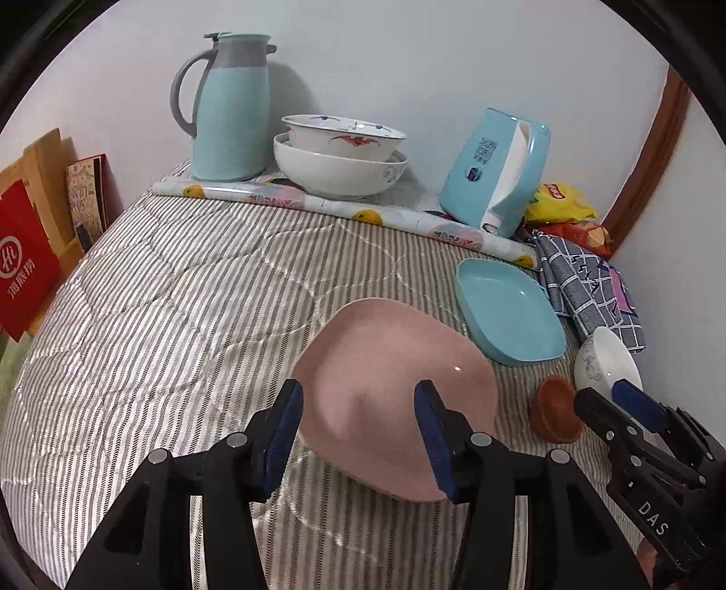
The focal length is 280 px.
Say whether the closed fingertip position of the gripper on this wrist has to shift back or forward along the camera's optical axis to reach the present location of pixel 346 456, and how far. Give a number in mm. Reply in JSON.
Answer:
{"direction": "forward", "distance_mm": 29}

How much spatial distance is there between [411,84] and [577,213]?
0.378 metres

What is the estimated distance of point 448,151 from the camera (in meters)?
0.434

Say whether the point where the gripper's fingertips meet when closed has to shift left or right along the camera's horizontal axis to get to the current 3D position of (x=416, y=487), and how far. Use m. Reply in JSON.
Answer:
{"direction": "right", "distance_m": 0.037}

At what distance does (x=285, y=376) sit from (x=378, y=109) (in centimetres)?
44.7

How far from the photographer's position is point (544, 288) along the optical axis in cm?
34.3

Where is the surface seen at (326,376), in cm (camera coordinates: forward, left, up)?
(19.8, 2.4, -4.4)

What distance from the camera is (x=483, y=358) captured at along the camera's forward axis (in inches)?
8.17

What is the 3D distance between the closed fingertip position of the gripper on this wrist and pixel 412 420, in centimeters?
8.4

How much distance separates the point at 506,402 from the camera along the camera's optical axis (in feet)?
0.750

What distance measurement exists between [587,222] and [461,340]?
42.5cm

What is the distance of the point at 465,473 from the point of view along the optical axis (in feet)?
0.225

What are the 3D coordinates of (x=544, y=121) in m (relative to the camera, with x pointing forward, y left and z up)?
(0.349, -0.360, 0.375)

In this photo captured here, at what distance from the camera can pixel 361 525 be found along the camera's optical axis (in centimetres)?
14.6

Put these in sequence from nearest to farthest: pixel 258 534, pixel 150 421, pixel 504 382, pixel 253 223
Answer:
1. pixel 258 534
2. pixel 150 421
3. pixel 504 382
4. pixel 253 223

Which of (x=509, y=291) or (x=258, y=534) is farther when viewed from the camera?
(x=509, y=291)

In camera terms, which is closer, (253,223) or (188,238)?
(188,238)

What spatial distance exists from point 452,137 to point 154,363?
0.550 m

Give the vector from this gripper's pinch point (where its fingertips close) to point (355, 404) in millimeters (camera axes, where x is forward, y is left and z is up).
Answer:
(62, 2, -28)

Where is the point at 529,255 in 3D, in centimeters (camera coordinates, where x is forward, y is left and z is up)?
(36.1, -26.1, 9.1)

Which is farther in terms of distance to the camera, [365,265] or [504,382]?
[365,265]

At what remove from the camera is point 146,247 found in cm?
25.4

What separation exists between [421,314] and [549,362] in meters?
0.188

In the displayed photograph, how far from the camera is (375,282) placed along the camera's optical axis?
11.33 inches

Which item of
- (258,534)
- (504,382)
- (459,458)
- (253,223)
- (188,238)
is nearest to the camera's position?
(459,458)

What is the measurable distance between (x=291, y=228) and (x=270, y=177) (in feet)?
0.482

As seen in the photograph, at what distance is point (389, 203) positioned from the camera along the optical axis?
0.407 metres
